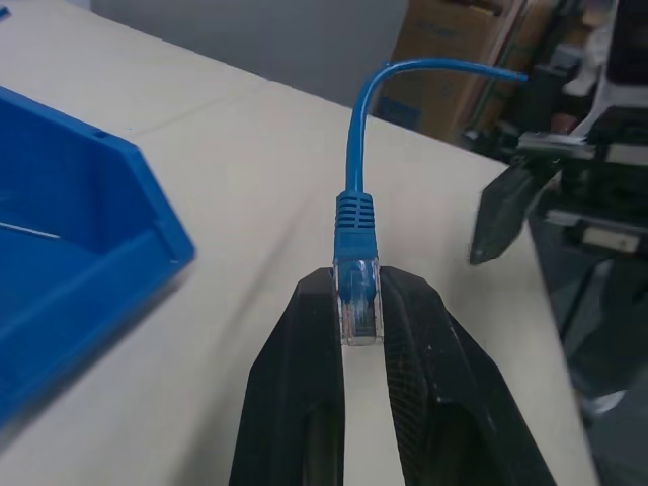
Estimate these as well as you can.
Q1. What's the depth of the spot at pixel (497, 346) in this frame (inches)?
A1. About 10.4 inches.

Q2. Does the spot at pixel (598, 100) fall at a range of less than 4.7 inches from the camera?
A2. No.

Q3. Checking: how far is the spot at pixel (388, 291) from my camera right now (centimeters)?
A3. It's about 8.7 centimeters away.

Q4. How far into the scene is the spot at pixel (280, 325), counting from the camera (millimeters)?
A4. The depth is 72 millimeters.

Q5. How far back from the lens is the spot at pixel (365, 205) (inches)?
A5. The spot at pixel (365, 205) sits about 4.1 inches away.

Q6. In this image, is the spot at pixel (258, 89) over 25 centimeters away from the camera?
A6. Yes.

